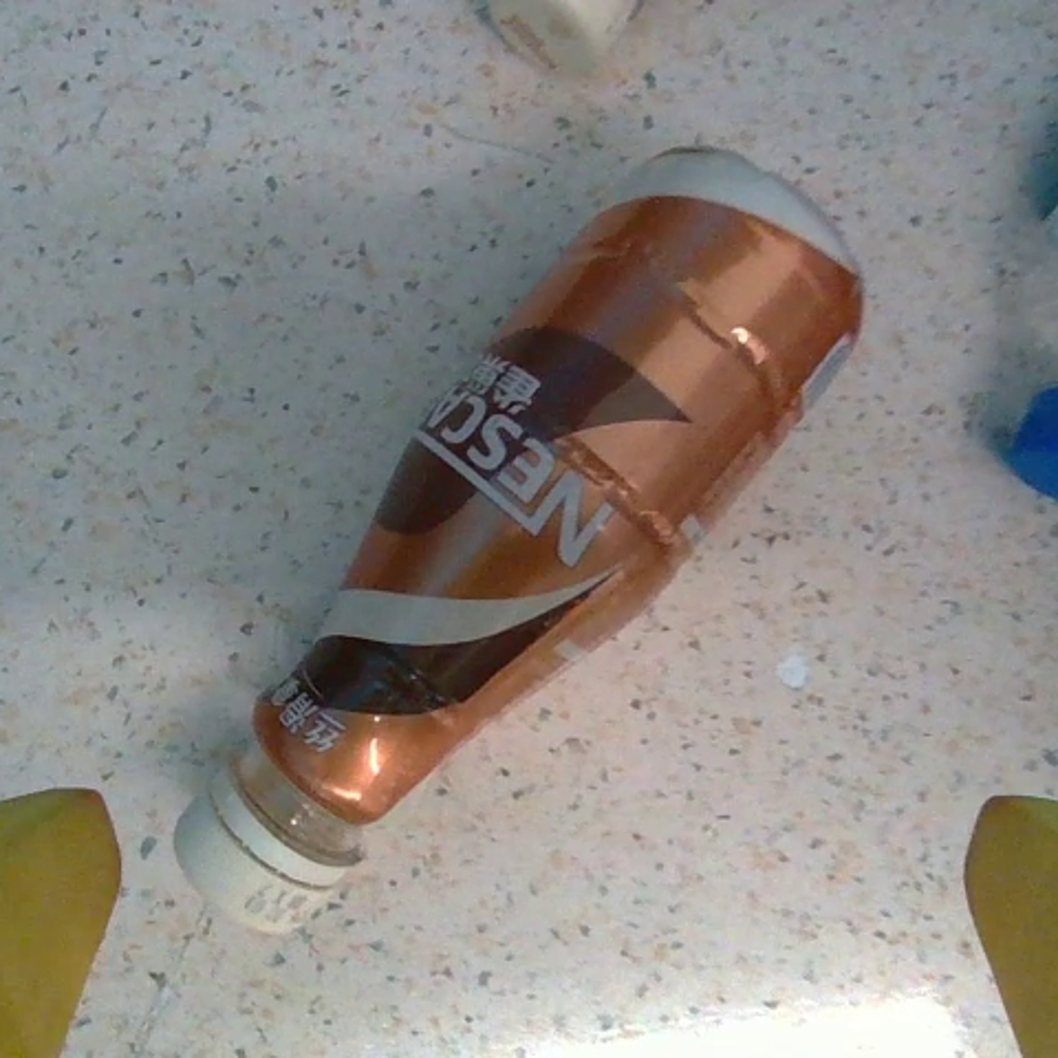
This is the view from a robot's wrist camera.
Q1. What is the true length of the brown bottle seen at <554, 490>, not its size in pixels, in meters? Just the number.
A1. 0.162

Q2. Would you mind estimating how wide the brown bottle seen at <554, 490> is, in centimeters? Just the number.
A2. 4.9

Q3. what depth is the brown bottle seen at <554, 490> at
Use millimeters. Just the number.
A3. 144

